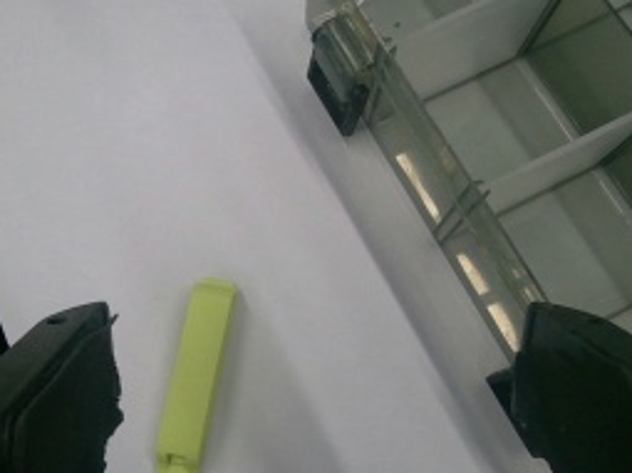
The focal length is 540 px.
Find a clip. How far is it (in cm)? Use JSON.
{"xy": [194, 385], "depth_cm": 16.0}
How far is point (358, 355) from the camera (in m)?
0.171
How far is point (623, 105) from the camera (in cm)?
16.2
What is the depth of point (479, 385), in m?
0.169
